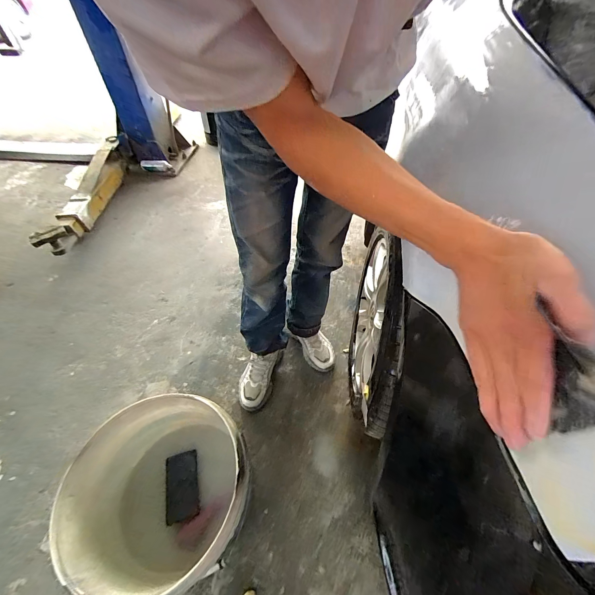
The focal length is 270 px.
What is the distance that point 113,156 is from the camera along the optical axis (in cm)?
168.8

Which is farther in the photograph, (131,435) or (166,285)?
(166,285)

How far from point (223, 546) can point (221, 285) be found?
37.66 inches

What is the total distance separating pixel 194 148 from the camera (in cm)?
207.9

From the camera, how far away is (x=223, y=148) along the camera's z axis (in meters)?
0.541

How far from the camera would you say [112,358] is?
101.6cm

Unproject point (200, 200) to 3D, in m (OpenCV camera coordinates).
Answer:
(-0.594, -0.598, 1.687)

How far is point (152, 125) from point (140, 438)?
1850mm

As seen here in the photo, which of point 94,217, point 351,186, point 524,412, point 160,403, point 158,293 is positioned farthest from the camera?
point 94,217

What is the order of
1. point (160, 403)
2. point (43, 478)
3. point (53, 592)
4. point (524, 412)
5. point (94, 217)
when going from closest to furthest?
point (524, 412), point (160, 403), point (53, 592), point (43, 478), point (94, 217)

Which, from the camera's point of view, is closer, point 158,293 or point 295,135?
point 295,135

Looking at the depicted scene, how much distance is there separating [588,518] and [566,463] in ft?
0.105

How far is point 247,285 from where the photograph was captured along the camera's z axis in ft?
2.423

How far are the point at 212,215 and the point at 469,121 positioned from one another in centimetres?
143.1

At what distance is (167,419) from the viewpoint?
2.149ft

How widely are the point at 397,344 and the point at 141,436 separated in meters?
0.623

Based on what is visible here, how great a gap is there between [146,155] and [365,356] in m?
1.924

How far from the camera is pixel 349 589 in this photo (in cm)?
66.1

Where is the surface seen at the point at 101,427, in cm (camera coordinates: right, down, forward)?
(-37.8, 25.0, 54.0)

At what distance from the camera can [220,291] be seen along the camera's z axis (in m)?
1.243

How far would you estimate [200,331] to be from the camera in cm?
110.0

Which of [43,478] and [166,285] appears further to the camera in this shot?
[166,285]

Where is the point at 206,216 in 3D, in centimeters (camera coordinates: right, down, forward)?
(-52.2, -46.8, 157.4)
